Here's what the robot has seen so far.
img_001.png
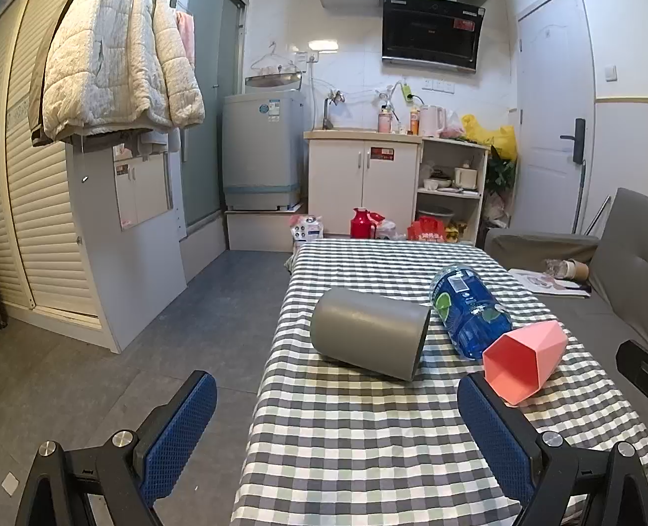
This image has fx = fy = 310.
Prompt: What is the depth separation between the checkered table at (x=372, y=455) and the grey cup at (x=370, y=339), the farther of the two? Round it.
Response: It's 0.06 meters farther away.

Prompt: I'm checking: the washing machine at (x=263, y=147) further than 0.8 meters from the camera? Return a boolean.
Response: True

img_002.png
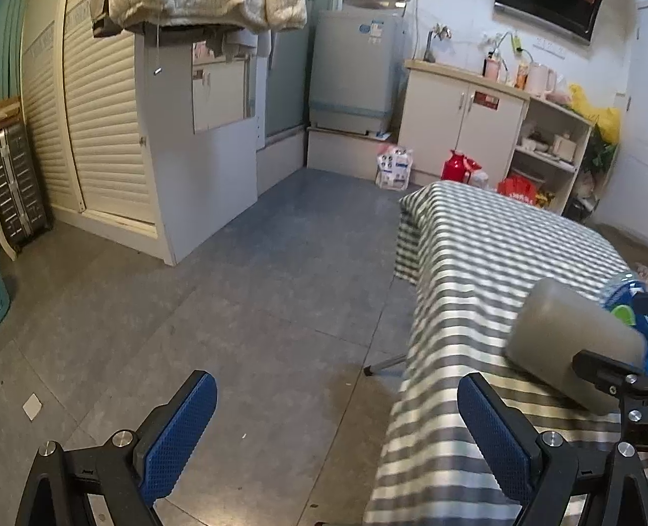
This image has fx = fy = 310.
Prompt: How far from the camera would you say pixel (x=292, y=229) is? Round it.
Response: Approximately 1.33 meters.

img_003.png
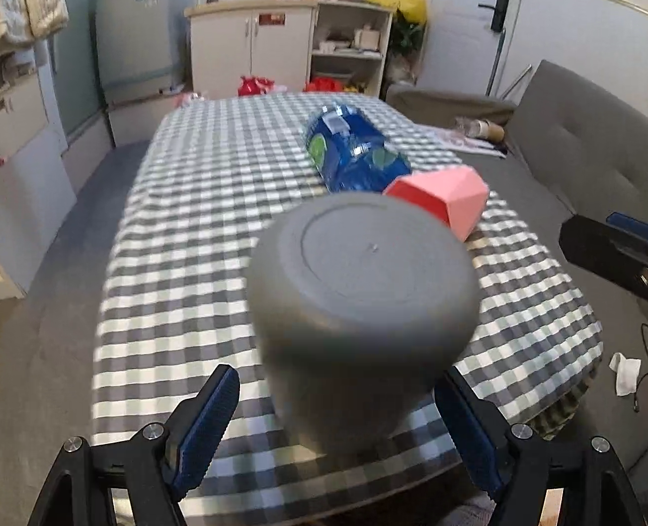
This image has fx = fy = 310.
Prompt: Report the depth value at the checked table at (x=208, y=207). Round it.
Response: Its depth is about 0.25 meters.

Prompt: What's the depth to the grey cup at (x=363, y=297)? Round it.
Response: The grey cup at (x=363, y=297) sits about 0.07 meters away.

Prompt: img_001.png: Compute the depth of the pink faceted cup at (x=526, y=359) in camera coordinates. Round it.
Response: Close to 0.22 meters.

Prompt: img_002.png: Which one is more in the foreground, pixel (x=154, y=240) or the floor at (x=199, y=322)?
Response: The floor at (x=199, y=322), it seems.

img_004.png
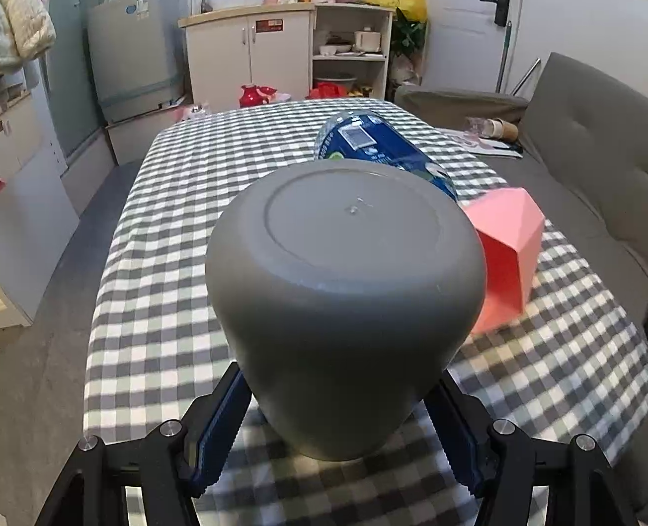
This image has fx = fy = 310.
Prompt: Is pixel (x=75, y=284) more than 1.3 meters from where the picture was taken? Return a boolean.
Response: False

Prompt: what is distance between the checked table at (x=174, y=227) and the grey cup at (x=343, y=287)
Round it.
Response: Roughly 0.21 meters.

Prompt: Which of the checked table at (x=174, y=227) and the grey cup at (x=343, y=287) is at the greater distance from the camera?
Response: The checked table is deeper.

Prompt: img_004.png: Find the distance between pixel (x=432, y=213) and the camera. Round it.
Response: Approximately 0.07 meters.

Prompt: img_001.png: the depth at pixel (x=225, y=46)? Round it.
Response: 1.75 meters, roughly.

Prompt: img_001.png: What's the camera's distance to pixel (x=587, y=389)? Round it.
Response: About 0.22 meters.

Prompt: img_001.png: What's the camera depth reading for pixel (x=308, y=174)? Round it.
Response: That's 2.16 meters.

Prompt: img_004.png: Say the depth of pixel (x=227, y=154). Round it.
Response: It's roughly 0.32 meters from the lens.

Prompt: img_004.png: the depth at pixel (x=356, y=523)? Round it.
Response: 0.09 meters.

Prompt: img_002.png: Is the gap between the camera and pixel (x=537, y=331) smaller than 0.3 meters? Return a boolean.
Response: True

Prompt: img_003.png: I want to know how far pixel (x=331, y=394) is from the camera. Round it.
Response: 0.07 meters, roughly.

